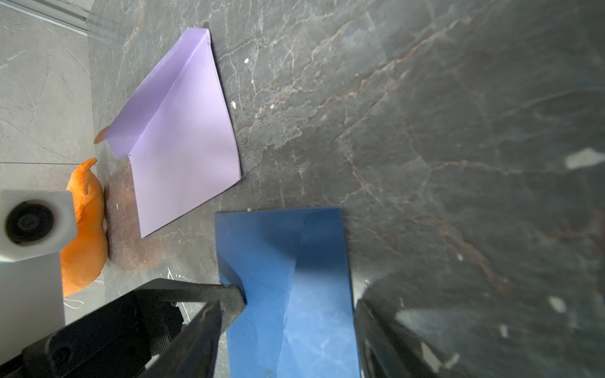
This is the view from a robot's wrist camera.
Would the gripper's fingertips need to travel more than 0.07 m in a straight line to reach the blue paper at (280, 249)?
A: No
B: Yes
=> A
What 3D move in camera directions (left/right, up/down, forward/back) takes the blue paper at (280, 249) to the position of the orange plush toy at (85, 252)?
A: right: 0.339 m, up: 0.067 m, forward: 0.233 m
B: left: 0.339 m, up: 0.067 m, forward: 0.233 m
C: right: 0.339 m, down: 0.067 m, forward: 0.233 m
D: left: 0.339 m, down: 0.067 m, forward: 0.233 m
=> D
